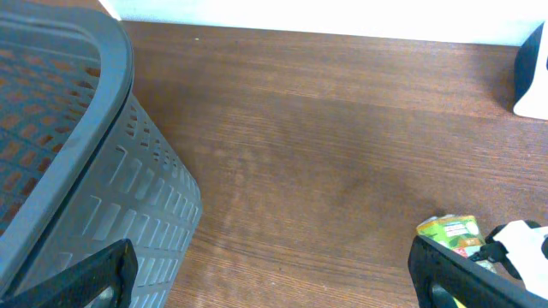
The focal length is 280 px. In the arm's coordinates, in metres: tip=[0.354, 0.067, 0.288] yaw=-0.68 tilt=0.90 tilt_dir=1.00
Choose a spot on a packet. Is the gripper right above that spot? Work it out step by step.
Packet: at (449, 231)
Going straight down, the gripper lands at: (303, 277)
Gap right in the picture ≈ 0.173 m
Gap up in the picture ≈ 0.047 m
Picture right, in the arm's axes = (cos(yaw), sin(yaw)) = (cos(-0.68), sin(-0.68)) = (0.778, -0.629)
Picture up, in the arm's axes = (-sin(yaw), cos(yaw)) = (0.629, 0.778)
Move = gap right × picture right + gap up × picture up = 0.173 × (0.778, -0.629) + 0.047 × (0.629, 0.778) = (0.164, -0.072) m
Goal = tip + move = (0.354, 0.067) + (0.164, -0.072) = (0.518, -0.005) m
Distance to move = √(0.164² + (-0.072)²) = 0.179 m
Lined up (within 0.02 m)? 0.179 ≥ 0.02, so no
